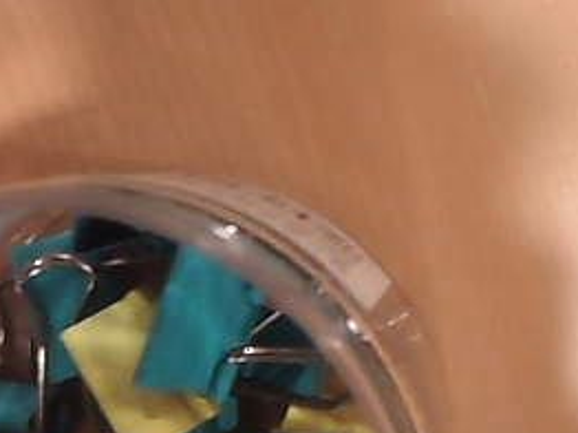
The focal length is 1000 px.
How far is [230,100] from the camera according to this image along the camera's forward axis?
188 mm

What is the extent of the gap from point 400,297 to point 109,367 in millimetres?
52

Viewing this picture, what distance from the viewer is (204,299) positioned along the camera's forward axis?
0.537ft

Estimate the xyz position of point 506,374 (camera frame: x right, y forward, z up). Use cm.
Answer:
(4.0, 18.1, -2.9)

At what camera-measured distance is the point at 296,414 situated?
17.3 centimetres

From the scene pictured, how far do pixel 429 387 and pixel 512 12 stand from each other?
0.069 m

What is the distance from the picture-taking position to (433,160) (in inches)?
7.12

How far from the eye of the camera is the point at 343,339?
0.470 feet

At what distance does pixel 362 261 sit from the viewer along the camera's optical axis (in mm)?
174

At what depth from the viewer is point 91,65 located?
193 millimetres

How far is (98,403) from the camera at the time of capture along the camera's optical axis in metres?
0.177

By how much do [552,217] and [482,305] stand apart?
0.020 meters

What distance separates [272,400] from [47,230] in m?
0.053

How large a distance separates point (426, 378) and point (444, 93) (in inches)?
2.05

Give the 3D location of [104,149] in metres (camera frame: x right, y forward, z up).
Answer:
(-0.035, 0.193, 0.013)

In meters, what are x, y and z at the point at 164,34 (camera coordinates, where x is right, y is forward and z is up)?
(-0.023, 0.189, 0.034)

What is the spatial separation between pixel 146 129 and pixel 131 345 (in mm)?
43

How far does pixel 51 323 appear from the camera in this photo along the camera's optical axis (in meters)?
0.180
